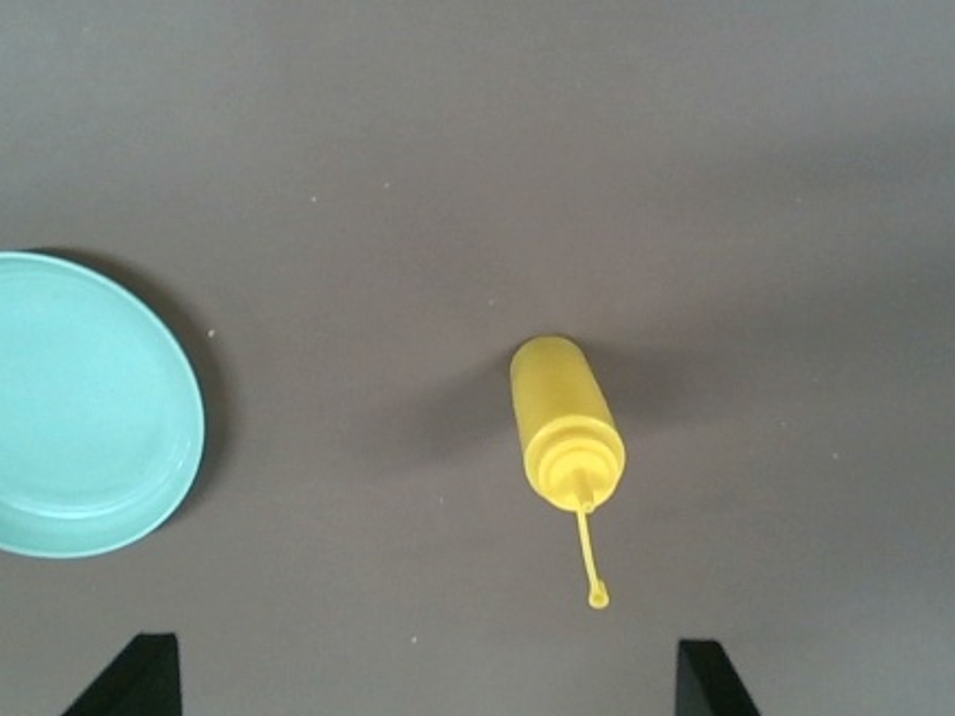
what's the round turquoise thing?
a plate

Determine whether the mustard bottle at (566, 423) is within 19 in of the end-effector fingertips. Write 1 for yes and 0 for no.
1

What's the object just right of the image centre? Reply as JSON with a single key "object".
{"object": "yellow squeeze bottle"}

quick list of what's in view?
squeeze bottle, plate, gripper fingertips, grey surface

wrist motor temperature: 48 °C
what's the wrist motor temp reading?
48 °C

